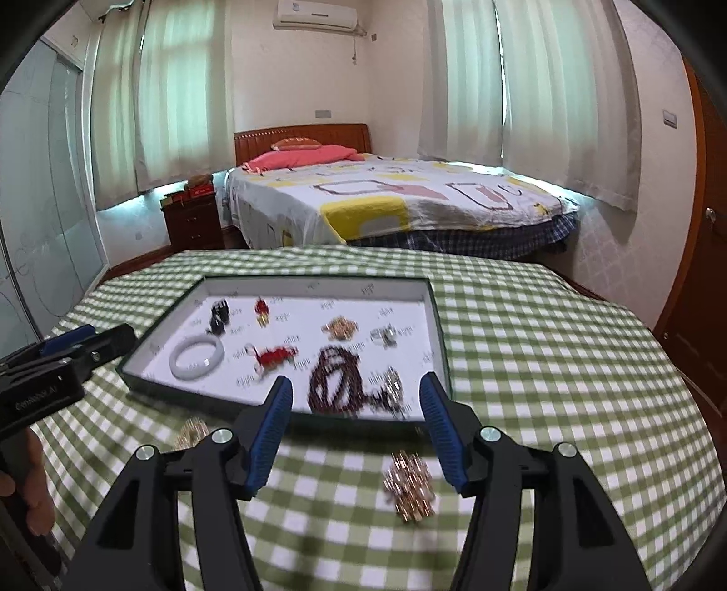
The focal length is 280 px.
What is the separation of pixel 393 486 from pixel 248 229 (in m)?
1.446

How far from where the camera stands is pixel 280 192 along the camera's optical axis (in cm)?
76.3

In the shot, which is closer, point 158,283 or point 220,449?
point 220,449

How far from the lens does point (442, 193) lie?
79.2cm

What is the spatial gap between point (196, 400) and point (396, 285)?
265mm

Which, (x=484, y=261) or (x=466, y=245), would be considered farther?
(x=466, y=245)

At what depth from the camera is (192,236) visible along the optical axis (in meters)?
1.900

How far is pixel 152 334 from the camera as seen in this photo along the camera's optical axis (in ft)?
0.910

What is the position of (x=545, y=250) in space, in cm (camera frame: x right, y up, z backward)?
(113.7, 37.3, -134.0)

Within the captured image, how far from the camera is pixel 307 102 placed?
83.91 inches

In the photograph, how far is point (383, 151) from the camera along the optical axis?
2463 millimetres

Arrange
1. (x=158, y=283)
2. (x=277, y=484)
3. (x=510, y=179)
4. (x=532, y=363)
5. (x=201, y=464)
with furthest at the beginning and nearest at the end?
(x=510, y=179), (x=158, y=283), (x=532, y=363), (x=277, y=484), (x=201, y=464)

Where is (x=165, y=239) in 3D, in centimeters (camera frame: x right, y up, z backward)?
(-173.1, 67.0, -206.0)

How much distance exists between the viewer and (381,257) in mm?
535

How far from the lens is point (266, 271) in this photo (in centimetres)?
46.1

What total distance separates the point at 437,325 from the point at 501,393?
0.306ft

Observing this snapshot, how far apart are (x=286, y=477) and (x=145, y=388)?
173 mm
